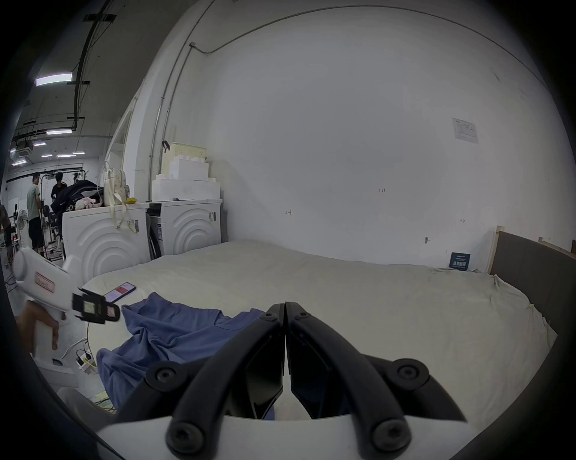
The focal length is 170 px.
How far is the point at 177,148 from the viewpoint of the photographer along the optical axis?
1116mm

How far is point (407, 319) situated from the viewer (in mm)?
421

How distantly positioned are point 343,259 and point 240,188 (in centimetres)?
102.8

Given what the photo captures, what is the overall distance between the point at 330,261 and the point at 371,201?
46.6 cm

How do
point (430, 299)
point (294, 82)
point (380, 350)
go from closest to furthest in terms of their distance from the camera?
point (380, 350) → point (430, 299) → point (294, 82)

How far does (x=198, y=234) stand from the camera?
47.23 inches

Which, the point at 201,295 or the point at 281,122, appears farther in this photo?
the point at 281,122

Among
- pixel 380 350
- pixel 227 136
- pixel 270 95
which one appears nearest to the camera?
pixel 380 350

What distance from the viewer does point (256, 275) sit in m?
0.748

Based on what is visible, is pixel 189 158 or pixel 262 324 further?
pixel 189 158

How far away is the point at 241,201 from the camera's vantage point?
1443 mm

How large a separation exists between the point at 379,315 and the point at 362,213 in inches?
28.09

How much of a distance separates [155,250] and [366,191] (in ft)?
4.746

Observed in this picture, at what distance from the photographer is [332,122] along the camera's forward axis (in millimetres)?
1020

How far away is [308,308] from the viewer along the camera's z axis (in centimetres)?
53.0

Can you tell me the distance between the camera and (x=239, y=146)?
1.381m

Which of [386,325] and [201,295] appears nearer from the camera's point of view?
[386,325]

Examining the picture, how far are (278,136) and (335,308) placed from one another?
4.072 ft

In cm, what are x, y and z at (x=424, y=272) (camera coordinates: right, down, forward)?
(78.4, 24.1, 76.5)

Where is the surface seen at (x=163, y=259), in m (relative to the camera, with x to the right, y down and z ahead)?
(-0.712, 0.164, 0.793)

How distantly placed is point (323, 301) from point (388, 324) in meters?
0.244

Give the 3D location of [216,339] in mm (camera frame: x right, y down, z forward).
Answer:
(-181, 273, 345)

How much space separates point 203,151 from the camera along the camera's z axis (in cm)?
136.2
